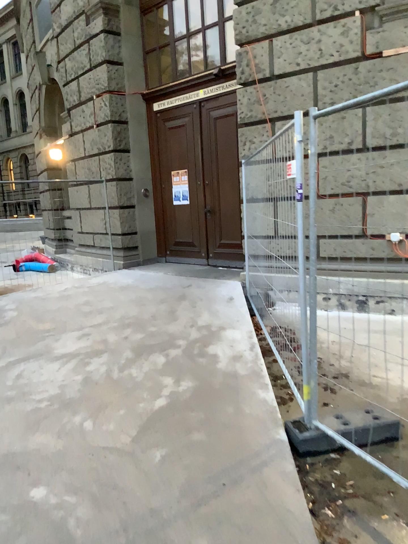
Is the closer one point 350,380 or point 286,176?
point 286,176

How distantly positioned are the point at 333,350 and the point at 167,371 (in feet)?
4.88

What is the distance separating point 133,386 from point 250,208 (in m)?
1.74

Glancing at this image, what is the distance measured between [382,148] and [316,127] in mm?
501

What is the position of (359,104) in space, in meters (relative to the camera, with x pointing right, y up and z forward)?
(0.74, 0.77, 2.14)

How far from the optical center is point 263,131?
327cm

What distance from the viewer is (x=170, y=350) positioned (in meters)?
4.08

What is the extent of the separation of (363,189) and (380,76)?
519mm

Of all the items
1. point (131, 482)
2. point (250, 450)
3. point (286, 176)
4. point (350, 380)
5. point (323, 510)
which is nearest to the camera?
point (323, 510)

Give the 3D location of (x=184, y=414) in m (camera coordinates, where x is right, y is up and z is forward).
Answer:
(-0.12, -0.98, 2.97)

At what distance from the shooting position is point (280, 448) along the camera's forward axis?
257cm

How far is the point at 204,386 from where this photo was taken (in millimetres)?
3361

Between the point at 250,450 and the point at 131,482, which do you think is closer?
the point at 131,482

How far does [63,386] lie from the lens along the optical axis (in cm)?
348

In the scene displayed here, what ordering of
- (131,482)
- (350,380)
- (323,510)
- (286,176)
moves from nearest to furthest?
1. (323,510)
2. (131,482)
3. (286,176)
4. (350,380)

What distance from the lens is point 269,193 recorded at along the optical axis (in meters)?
3.44

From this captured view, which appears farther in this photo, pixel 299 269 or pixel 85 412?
pixel 85 412

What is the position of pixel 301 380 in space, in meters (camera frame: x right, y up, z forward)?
(0.61, -0.71, 2.79)

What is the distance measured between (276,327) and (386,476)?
154cm

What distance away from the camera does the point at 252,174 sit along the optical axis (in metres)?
3.64

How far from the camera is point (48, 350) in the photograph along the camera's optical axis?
4238mm

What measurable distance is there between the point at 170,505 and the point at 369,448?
1.26 meters

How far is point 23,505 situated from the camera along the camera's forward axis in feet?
7.16
